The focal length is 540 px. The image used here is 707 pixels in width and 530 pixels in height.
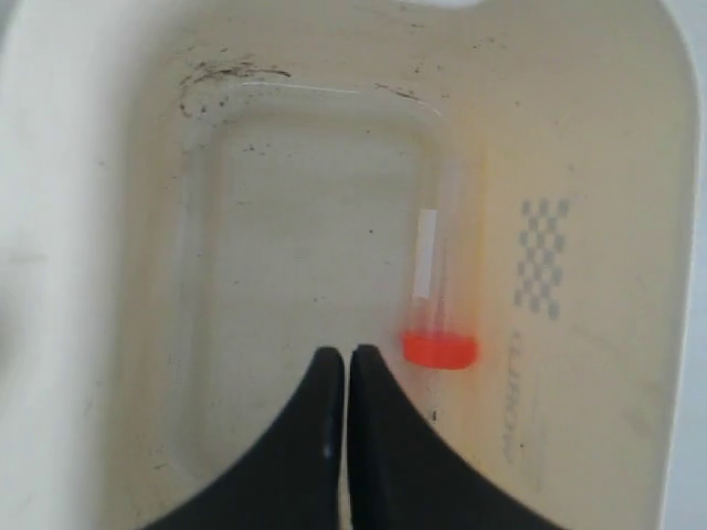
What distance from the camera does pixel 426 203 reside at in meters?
0.278

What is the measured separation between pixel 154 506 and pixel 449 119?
0.241 m

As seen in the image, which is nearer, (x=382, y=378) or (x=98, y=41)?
(x=382, y=378)

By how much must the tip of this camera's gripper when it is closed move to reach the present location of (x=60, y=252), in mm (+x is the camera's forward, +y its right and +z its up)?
(36, -82, 29)

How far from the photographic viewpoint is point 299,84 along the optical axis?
26.4 cm

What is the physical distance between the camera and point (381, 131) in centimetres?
27.4

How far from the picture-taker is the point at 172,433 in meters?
0.269

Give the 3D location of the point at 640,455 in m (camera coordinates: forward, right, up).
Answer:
(0.158, 0.083, -0.061)

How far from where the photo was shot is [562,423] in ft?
0.637

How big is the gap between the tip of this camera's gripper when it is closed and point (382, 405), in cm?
3.1

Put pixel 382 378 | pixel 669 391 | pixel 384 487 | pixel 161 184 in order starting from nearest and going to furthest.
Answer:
pixel 384 487 < pixel 382 378 < pixel 669 391 < pixel 161 184

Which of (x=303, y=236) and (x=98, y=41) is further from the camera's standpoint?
(x=303, y=236)

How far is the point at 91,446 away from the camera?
0.197 meters

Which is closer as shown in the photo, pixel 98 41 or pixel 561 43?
pixel 98 41

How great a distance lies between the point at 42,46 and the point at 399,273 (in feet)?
0.624

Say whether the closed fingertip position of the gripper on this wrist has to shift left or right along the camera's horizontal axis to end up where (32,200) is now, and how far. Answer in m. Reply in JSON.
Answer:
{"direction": "left", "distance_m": 0.080}

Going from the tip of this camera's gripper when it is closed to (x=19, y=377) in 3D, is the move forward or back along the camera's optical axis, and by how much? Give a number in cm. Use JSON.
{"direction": "forward", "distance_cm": 2.1}

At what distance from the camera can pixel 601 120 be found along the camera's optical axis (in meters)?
0.174

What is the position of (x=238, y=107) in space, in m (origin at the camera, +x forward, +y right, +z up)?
(0.263, -0.055, 0.065)

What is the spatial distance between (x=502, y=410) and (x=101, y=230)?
17.6 centimetres

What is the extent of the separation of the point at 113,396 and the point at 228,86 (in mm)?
147

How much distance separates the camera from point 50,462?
0.528 feet

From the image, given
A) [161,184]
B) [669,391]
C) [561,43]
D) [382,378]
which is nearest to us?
[382,378]

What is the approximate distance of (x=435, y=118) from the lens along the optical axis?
0.904ft

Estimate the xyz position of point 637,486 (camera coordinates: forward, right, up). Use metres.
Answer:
(0.158, 0.082, -0.070)

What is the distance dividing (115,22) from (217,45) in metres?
0.071

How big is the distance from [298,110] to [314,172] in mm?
31
